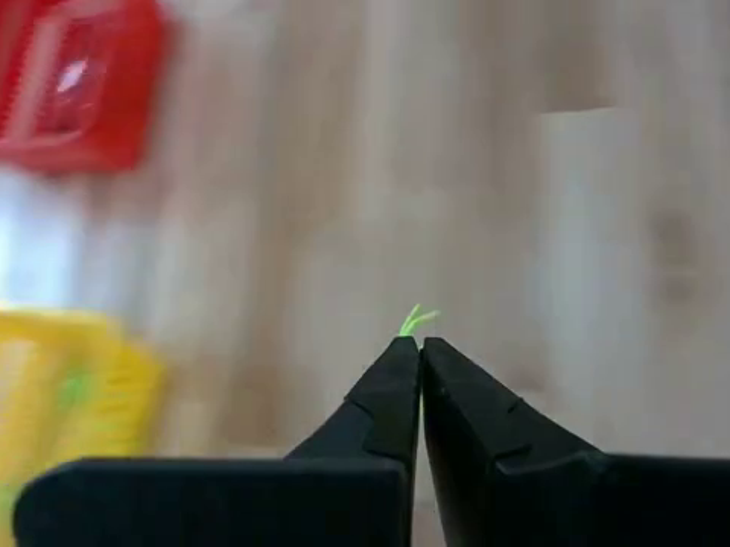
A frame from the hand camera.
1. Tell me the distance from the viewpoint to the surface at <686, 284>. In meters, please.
0.215 m.
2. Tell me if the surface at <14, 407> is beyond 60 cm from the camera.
No.
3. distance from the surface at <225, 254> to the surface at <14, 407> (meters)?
0.148 m.
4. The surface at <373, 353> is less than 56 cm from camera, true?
Yes.
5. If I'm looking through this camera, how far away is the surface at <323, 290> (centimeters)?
26.1 cm.
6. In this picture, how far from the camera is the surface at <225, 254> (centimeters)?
28.3 cm.
